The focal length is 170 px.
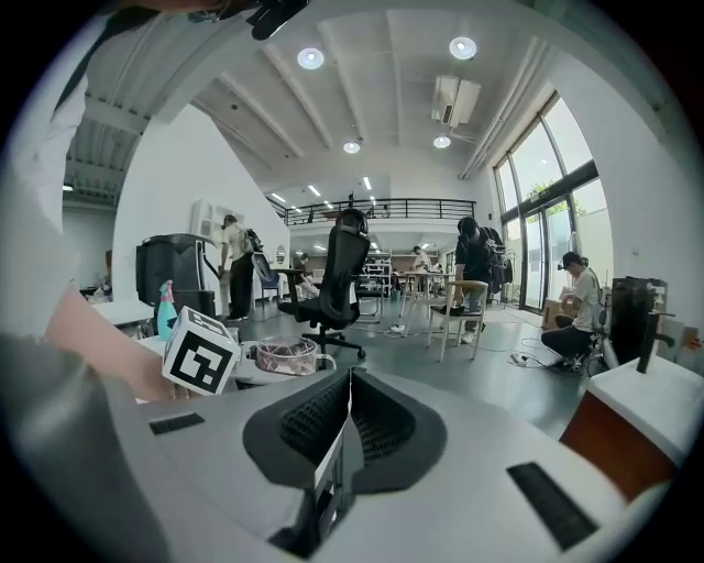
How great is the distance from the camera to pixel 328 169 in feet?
19.334

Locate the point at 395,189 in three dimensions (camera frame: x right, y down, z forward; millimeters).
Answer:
(1635, -3659, 5744)

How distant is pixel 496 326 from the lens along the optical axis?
84.74 inches

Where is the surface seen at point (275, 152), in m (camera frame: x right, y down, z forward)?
(-3.108, -5.311, 5.207)

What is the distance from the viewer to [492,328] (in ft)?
6.765

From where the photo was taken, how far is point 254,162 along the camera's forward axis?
5.515m

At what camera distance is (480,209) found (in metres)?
4.762

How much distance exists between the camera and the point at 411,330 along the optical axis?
2098mm

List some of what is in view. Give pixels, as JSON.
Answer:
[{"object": "glass cup", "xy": [287, 355]}]

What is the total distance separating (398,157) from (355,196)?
236.6 cm

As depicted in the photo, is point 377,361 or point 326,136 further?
point 326,136

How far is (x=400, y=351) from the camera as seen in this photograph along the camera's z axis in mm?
1494

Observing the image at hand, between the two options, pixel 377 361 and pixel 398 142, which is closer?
pixel 377 361

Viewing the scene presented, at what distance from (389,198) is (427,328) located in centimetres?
533.9

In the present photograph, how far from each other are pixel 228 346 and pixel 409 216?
260.28 inches

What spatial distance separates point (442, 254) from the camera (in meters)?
7.816

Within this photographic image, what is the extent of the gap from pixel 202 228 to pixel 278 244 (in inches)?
89.23

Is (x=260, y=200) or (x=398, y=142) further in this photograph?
(x=398, y=142)
